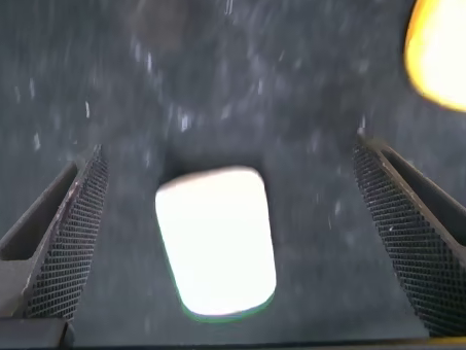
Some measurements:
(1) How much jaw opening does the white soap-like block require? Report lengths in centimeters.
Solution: I'd estimate 6.2 cm.
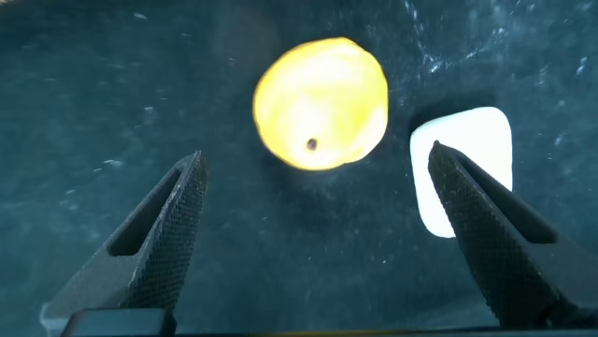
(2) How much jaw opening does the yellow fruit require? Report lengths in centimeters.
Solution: I'd estimate 6.7 cm.
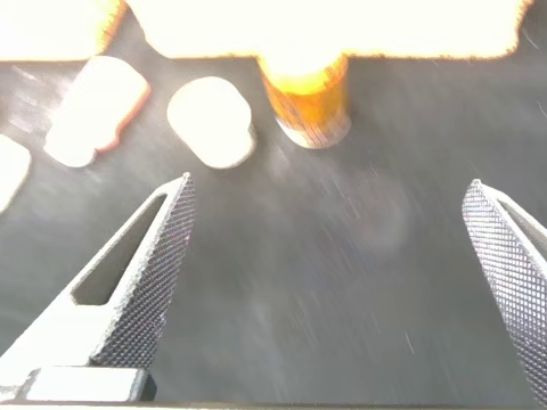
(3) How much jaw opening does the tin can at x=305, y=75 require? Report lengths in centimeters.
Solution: I'd estimate 6.6 cm.
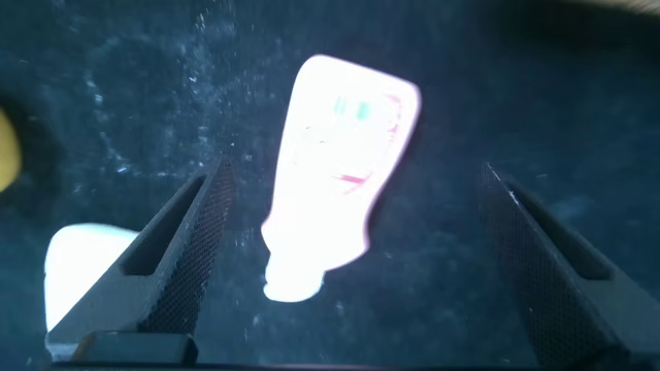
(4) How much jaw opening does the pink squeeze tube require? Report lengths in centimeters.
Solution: I'd estimate 4.5 cm.
